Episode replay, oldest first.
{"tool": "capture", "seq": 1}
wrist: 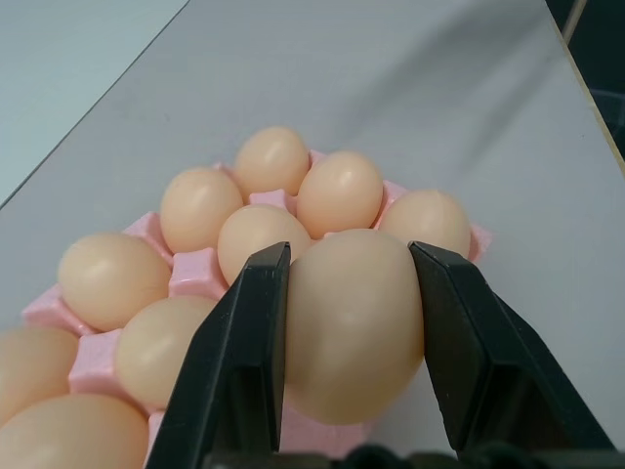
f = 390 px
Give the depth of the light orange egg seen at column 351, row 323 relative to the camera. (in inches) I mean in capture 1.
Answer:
3.1 inches
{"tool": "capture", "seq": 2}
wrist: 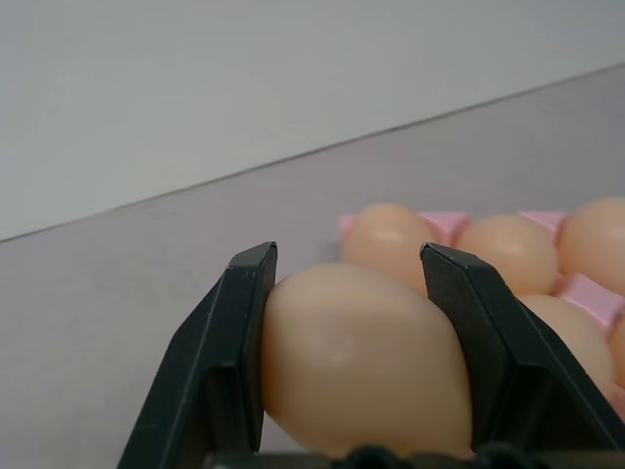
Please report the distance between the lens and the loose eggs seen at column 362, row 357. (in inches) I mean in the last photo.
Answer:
2.7 inches
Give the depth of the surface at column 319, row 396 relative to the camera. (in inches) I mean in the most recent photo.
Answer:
2.7 inches
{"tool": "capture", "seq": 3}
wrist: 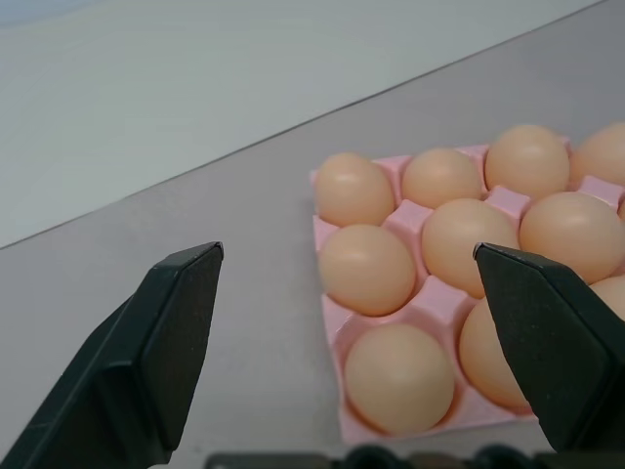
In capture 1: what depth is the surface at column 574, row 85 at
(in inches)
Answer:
10.2 inches
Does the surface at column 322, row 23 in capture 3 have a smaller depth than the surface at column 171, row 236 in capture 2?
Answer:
no
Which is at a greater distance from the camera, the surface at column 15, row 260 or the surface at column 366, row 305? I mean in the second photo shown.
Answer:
the surface at column 15, row 260
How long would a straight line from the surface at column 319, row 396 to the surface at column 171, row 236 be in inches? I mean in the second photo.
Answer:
5.9 inches
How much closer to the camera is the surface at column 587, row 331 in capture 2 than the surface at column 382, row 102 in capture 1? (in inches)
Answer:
5.6 inches
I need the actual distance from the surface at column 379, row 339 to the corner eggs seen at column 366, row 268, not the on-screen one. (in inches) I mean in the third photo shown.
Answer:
1.1 inches
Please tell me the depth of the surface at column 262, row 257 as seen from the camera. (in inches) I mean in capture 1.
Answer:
3.4 inches
